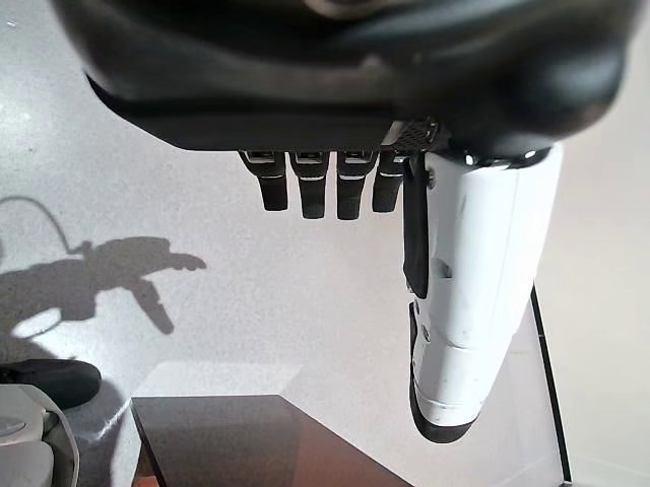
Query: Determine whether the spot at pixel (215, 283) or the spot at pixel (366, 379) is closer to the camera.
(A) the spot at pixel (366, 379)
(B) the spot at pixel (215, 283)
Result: (B)
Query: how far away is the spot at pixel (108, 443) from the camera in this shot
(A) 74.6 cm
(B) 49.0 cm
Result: (B)
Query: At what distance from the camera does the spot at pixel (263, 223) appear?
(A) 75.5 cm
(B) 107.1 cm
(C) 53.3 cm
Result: (A)
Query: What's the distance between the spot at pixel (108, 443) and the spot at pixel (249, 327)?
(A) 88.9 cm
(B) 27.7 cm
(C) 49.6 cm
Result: (B)
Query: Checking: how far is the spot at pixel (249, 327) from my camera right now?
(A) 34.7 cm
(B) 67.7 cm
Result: (B)
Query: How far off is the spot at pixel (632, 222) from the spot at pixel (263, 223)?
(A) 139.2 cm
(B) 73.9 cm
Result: (A)
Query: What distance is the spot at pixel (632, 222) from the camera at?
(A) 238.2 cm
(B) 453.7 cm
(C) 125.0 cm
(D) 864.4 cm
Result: (C)
